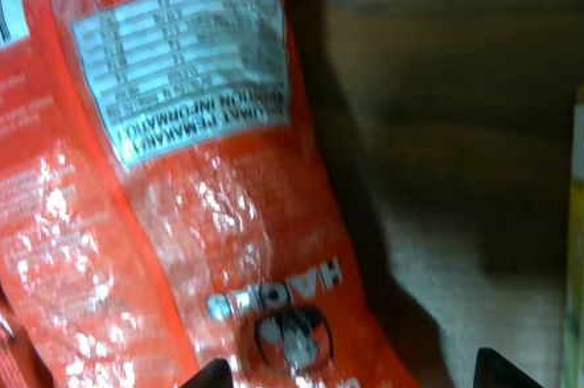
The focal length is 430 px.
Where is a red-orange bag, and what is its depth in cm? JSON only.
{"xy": [119, 123], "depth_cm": 9.3}
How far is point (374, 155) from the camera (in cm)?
11.7
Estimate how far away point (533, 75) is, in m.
0.106
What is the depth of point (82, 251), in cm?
10.2
